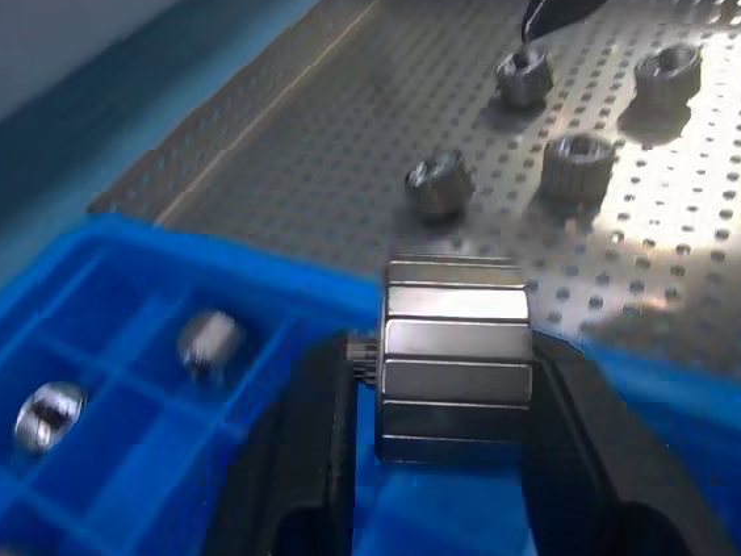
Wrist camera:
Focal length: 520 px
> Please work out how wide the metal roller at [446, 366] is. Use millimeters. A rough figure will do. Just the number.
29
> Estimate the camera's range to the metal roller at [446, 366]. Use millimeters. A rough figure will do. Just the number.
78
